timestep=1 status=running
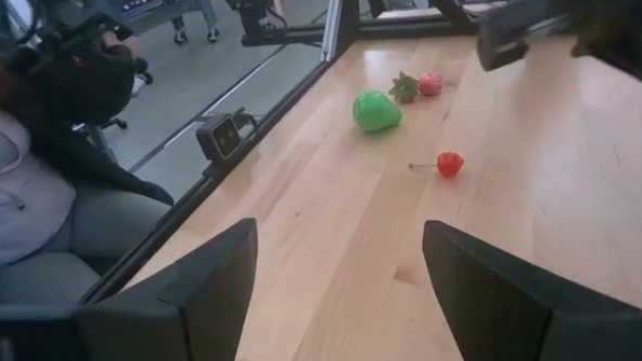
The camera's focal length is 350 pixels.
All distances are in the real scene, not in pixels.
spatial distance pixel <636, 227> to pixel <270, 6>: 79.9 centimeters
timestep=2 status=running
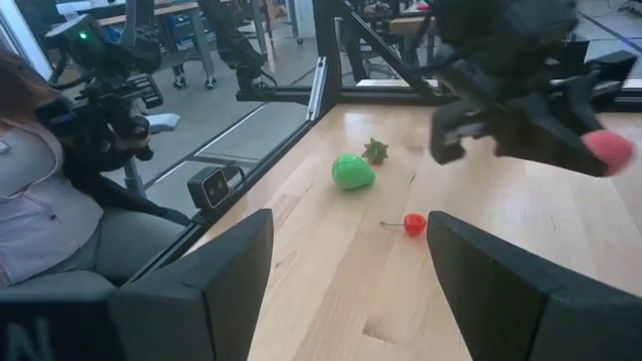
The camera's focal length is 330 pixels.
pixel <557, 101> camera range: 27.1 centimeters
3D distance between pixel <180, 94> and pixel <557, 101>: 467.0 centimeters
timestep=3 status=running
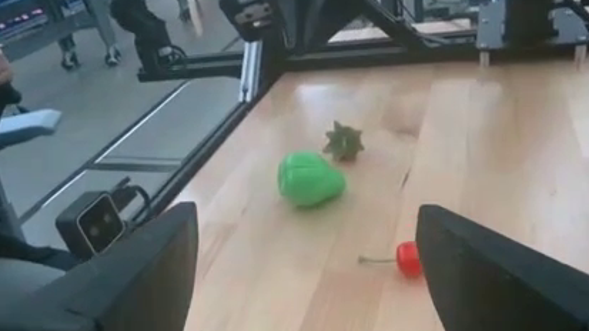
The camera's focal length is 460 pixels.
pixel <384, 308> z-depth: 31.7 centimeters
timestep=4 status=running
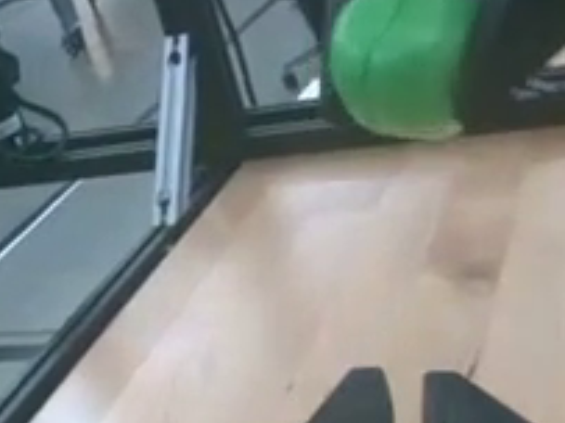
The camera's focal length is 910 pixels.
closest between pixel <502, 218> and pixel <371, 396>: pixel <371, 396>
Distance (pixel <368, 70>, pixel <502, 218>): 30.9 centimeters
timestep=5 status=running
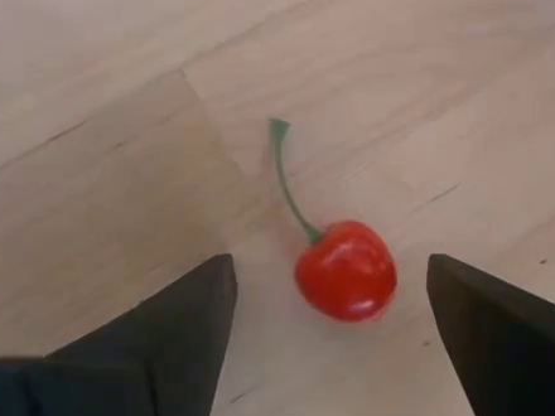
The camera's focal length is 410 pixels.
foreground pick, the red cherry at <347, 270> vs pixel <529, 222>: the red cherry at <347, 270>
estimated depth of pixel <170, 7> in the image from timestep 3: 464.1 centimeters
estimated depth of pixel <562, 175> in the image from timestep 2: 43.3 centimeters
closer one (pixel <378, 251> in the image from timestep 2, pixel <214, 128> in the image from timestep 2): pixel <378, 251> in the image from timestep 2
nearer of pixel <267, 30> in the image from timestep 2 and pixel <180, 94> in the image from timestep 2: pixel <180, 94> in the image from timestep 2
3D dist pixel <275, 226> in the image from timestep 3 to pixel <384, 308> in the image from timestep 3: 13.1 centimeters
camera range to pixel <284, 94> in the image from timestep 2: 84.3 centimeters
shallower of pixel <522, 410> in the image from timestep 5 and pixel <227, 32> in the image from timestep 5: pixel <522, 410> in the image from timestep 5
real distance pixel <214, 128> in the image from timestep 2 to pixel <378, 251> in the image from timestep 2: 302.3 centimeters
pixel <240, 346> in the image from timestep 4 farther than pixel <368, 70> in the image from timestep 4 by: 23.0 centimeters
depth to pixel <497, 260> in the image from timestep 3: 8.0 centimeters
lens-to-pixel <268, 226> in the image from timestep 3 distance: 41.6 centimeters
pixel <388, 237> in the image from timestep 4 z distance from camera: 56.3 centimeters
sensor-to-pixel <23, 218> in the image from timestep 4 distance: 335.1 centimeters
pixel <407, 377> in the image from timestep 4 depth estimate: 42.7 centimeters
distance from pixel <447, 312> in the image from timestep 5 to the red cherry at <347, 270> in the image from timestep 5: 2.5 centimeters
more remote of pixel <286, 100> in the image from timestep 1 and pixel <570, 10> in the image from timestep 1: pixel <286, 100> in the image from timestep 1
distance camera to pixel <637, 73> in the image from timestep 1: 21.6 centimeters
